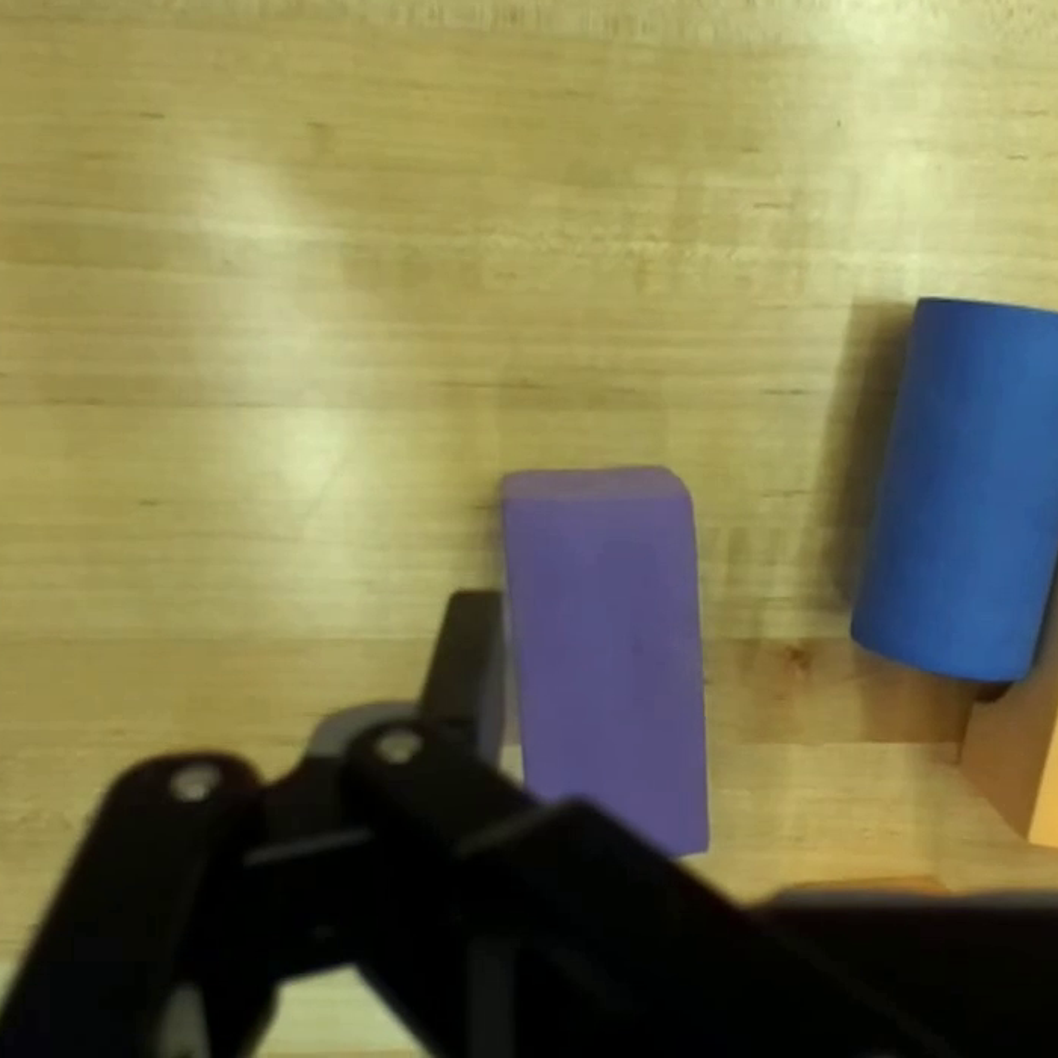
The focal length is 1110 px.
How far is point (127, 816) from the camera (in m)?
0.101
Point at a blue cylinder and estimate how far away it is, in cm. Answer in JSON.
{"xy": [1005, 360], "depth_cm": 21.5}
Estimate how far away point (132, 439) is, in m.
0.240
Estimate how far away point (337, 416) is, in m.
0.242
